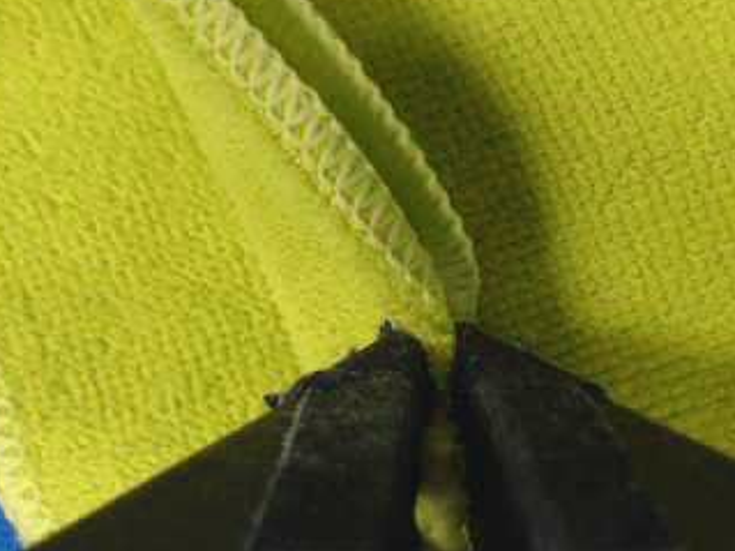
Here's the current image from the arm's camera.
> how far between the point at (x=561, y=63) and the towel at (x=733, y=65)
In mm, please. Leave out the unit.
20
> Distance of the towel at (x=733, y=65) from the lens in mm? Leave out the unit.
169
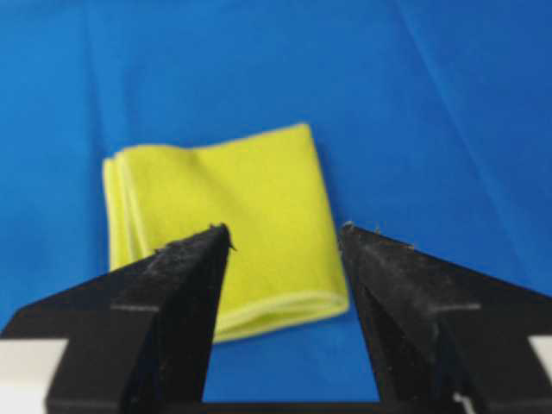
> how far between the towel at (x=228, y=216) and the point at (x=345, y=291)
In mm, please. Leave out the unit.
95
> Distance of the towel at (x=228, y=216) from the lens in mm? Leave out the unit.
387
